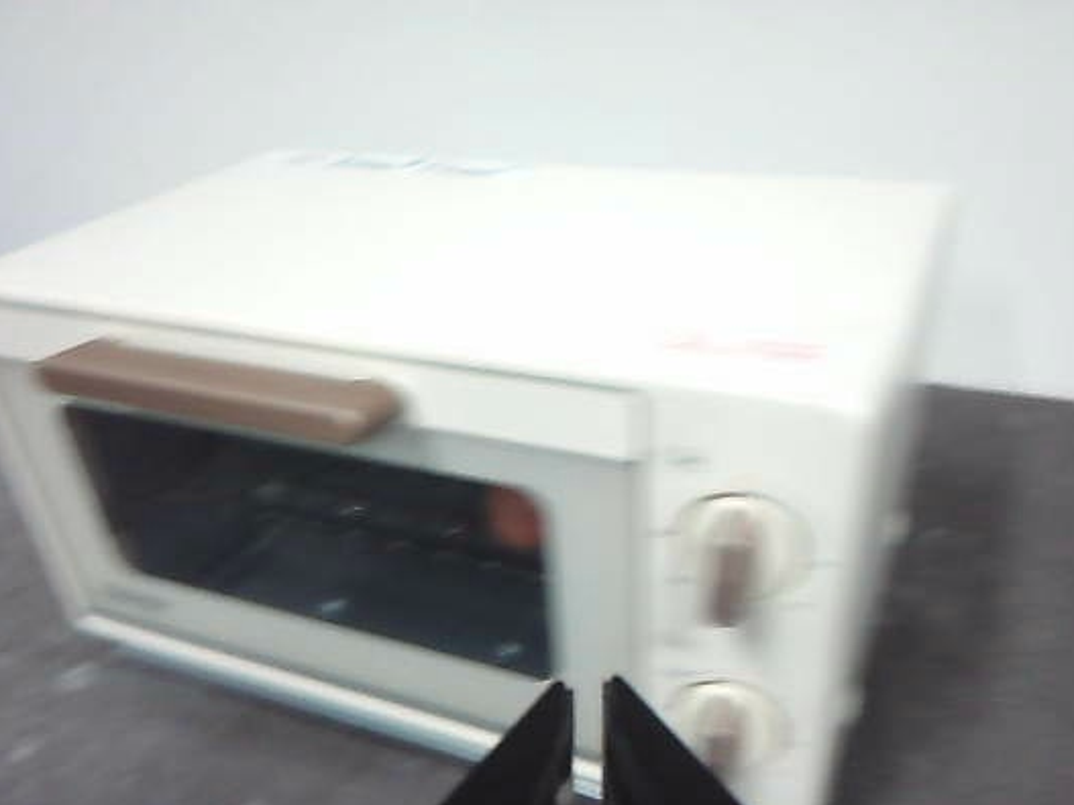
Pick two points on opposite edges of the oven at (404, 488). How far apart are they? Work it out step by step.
True span ≈ 26.7 cm
Edges: (363, 727), (460, 167)
Span in pixels = sqrt((460 - 363)^2 + (727 - 167)^2) = 568 px
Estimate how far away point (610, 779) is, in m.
0.10
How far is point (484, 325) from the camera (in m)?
0.29
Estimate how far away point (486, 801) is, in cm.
8.8
